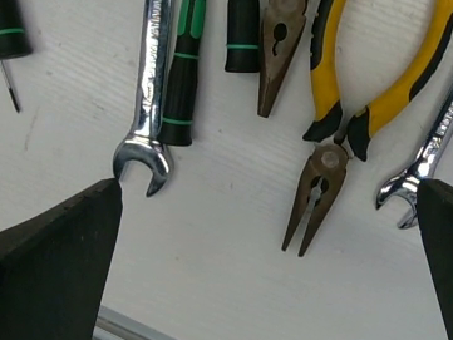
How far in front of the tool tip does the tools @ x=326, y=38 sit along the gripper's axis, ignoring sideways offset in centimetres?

About 11.0 cm

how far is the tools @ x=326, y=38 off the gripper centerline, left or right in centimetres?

3.0 cm to the right

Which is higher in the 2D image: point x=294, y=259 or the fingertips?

The fingertips

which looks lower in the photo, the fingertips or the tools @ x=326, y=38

The fingertips

